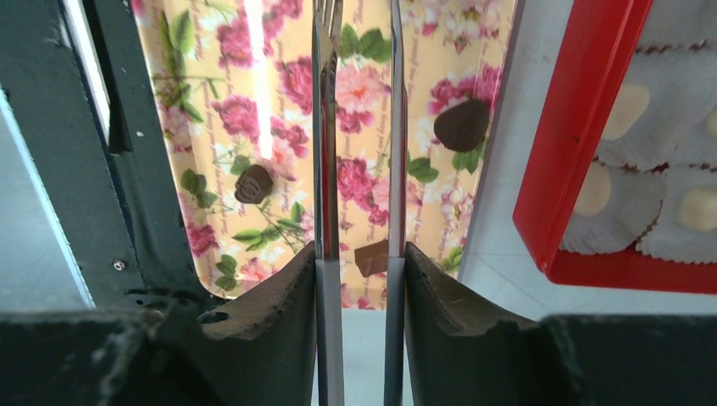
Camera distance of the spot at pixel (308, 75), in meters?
0.230 meters
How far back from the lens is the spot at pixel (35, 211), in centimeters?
29.7 centimeters
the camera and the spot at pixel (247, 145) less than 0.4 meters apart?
yes
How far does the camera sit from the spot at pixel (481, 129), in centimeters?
22.4 centimeters
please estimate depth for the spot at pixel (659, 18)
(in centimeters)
20.3 centimeters
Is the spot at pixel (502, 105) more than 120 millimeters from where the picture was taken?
yes
